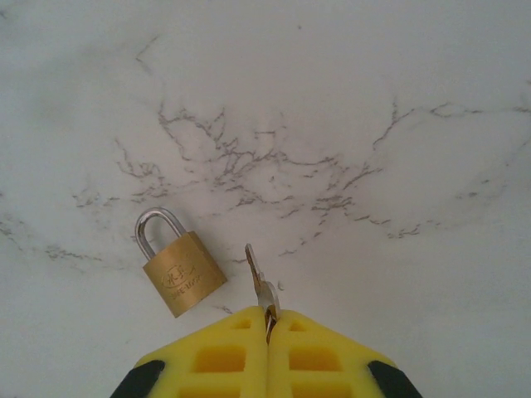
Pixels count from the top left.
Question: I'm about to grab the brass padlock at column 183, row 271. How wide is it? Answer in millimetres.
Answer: Close to 25 millimetres.

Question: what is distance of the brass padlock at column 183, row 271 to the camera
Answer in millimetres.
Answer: Around 122 millimetres.

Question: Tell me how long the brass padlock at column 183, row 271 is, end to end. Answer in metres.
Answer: Best guess, 0.042 metres.

